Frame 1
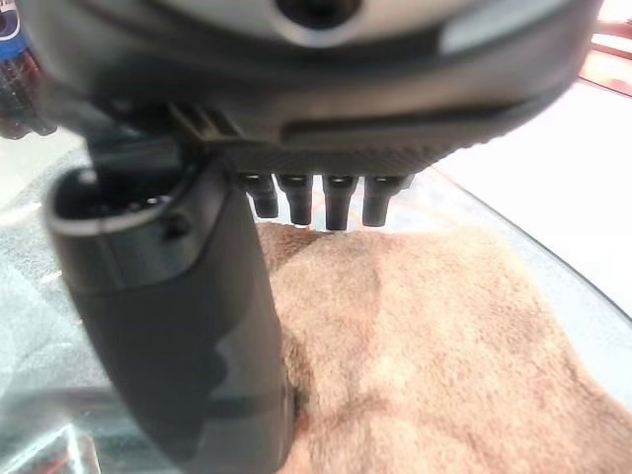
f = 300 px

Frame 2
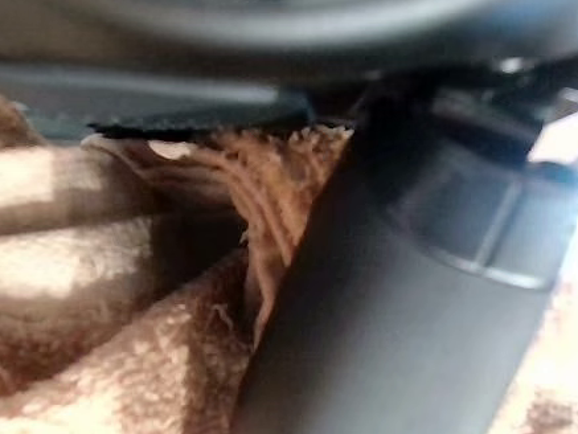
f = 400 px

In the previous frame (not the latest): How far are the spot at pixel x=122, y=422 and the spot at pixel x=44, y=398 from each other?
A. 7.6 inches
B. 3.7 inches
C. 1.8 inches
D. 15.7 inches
C.
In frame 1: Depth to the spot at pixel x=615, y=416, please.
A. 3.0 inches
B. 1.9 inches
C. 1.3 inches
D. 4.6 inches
D.
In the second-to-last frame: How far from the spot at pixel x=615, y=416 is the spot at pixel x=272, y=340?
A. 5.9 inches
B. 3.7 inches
A.
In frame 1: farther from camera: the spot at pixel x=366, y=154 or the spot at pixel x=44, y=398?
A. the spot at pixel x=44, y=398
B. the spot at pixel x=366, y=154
A.
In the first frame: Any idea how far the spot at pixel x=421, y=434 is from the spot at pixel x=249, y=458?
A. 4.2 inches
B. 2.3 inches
B.
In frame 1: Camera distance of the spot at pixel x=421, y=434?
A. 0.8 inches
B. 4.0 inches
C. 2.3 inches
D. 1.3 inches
B.
